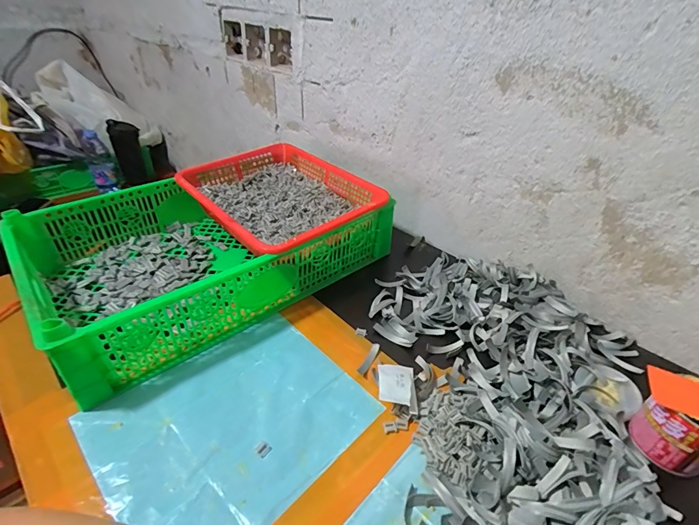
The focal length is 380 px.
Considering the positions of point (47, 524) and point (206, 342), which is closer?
point (47, 524)

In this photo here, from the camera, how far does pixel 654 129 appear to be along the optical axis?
407 mm

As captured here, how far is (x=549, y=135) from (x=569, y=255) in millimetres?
163

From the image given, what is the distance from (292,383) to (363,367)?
0.084 m

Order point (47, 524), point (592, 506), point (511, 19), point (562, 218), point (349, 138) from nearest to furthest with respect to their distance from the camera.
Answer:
point (47, 524), point (592, 506), point (511, 19), point (562, 218), point (349, 138)

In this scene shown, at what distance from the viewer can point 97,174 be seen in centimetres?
117.2

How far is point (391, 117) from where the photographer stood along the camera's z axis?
2.120ft

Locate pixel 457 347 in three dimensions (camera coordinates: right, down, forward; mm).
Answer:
(136, 107, 482)

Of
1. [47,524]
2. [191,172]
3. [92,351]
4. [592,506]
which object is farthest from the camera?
[191,172]

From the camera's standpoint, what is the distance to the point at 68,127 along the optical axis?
113.7 centimetres

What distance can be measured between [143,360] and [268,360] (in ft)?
0.448

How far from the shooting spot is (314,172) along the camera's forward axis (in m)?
0.697

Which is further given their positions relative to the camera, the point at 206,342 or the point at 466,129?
the point at 466,129

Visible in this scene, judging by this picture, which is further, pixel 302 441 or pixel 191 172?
pixel 191 172

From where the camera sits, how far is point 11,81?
1.358 meters

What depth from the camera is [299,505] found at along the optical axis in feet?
1.083

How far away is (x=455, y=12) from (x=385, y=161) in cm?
25.3

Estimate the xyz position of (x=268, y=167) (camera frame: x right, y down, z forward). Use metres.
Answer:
(-0.154, -0.181, 0.724)

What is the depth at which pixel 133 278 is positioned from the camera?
52.9 centimetres

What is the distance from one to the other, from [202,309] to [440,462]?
30.1 cm

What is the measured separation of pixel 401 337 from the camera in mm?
488

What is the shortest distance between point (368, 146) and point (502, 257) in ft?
1.029

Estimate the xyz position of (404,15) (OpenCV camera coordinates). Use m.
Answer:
(0.080, -0.359, 0.555)
